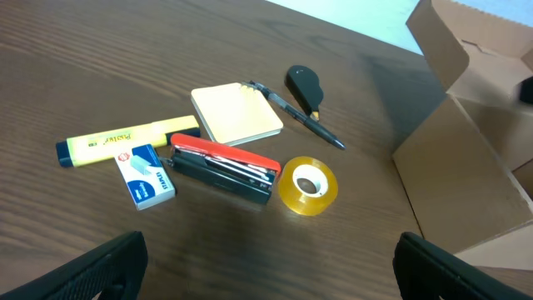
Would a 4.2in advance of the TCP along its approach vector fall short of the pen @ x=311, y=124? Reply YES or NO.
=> YES.
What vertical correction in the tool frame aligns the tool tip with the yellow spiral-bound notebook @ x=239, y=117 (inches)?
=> 1.0in down.
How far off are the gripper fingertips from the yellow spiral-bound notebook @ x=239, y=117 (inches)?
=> Approximately 8.4in.
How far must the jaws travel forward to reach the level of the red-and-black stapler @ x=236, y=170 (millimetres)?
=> Approximately 139mm.
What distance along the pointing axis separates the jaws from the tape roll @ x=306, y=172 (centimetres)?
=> Approximately 15.8cm.
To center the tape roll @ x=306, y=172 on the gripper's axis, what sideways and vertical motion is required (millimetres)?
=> 37mm to the right, then 64mm down.
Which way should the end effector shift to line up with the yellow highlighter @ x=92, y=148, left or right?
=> Left.
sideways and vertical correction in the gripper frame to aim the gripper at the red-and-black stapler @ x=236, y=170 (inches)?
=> 1.1in to the left, then 2.0in down.
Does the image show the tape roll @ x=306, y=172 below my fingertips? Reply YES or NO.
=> NO.
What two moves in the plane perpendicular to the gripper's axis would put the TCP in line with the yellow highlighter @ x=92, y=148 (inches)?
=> 5.7in to the left, then 1.0in down.
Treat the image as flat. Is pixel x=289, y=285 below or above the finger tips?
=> Below.
